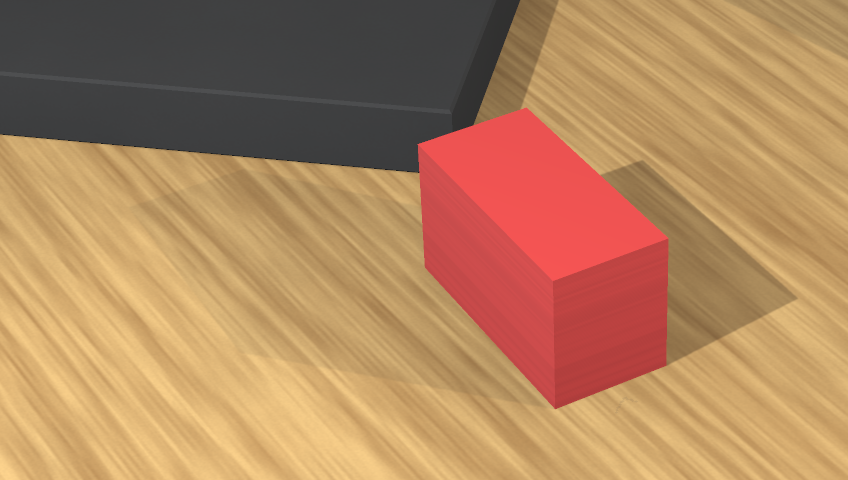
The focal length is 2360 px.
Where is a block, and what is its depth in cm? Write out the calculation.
Location: (544, 256)
Endpoints: (439, 137), (653, 369)
Size in the image = √((653 − 439)² + (369 − 137)²) = 316 px
Actual size ≈ 7.5 cm
Distance = focal length × actual size ÷ size in the image = 2360 × 7.5 ÷ 316 = 56.0 cm
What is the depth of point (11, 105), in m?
0.63
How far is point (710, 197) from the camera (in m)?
0.60
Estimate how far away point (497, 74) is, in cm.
65.5
